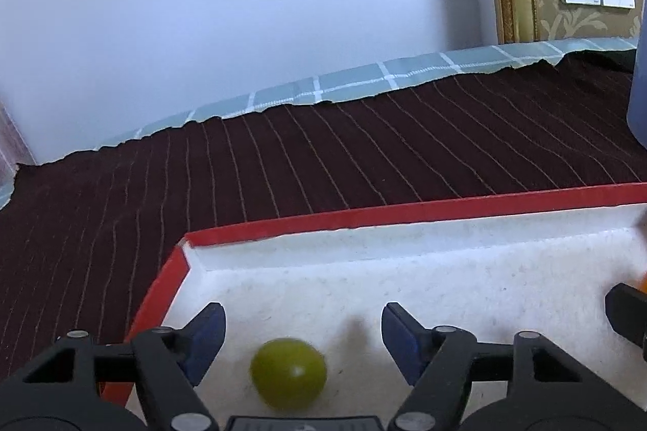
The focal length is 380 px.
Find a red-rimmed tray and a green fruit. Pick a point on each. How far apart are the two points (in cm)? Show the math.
Red-rimmed tray: pixel (415, 214), depth ≈ 20.4 cm
Green fruit: pixel (289, 373), depth ≈ 15.2 cm
Offset in the image plane ≈ 9.6 cm
Depth offset = 20.4 - 15.2 = 5.2 cm
Distance = √(offset in the image plane² + depth offset²) = √(9.6² + 5.2²) = 10.9 cm
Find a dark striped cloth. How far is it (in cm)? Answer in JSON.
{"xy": [257, 165], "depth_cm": 34.7}
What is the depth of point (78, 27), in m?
0.67
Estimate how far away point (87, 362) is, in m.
0.08
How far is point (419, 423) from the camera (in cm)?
6.0
